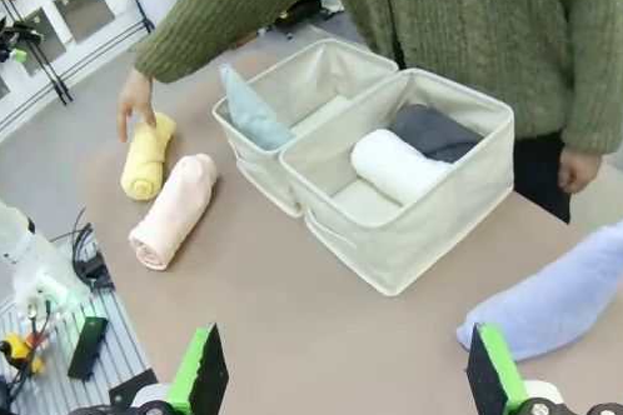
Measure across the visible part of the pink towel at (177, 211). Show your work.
True size ≈ 8.1 cm
Edges: (156, 197), (195, 223)
Size in pixels = √((195 − 156)² + (223 − 197)²) = 47 px
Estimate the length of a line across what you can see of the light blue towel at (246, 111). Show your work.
True size ≈ 6.5 cm
Edges: (233, 124), (260, 98)
Size in pixels = √((260 − 233)² + (124 − 98)²) = 37 px
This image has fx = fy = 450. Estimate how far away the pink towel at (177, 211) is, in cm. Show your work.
Distance = focal length × true size ÷ size in pixels = 450 × 8.1 ÷ 47 = 77.6 cm
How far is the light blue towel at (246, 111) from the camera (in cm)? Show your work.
Distance = focal length × true size ÷ size in pixels = 450 × 6.5 ÷ 37 = 79.1 cm
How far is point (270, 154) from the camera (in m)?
0.652
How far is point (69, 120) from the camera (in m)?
3.338
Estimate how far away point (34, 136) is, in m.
3.383
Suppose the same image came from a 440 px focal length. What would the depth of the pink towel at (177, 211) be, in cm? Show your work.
Distance = focal length × true size ÷ size in pixels = 440 × 8.1 ÷ 47 = 75.8 cm
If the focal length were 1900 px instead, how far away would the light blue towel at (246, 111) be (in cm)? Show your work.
Distance = focal length × true size ÷ size in pixels = 1900 × 6.5 ÷ 37 = 333.8 cm
